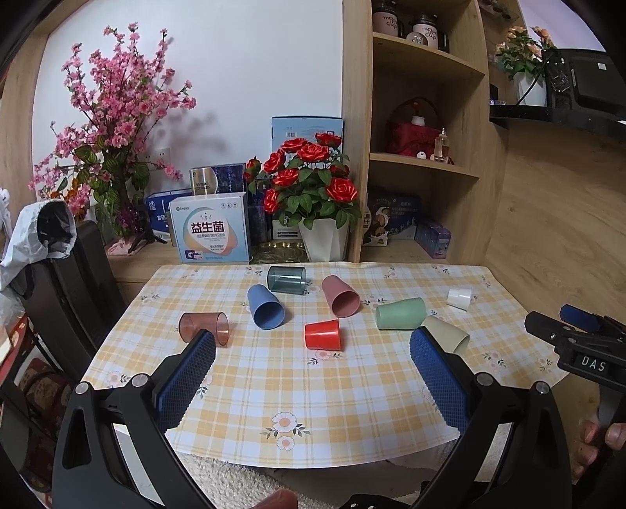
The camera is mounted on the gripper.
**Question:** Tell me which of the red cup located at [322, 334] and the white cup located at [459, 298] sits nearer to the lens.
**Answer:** The red cup

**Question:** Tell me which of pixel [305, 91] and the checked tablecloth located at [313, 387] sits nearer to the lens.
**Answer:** The checked tablecloth located at [313, 387]

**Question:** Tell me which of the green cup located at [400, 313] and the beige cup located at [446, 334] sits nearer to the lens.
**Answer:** The beige cup

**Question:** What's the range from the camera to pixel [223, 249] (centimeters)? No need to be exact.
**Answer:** 82 cm

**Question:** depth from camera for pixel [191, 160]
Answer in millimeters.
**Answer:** 920 mm

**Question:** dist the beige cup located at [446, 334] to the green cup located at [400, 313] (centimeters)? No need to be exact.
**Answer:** 11 cm

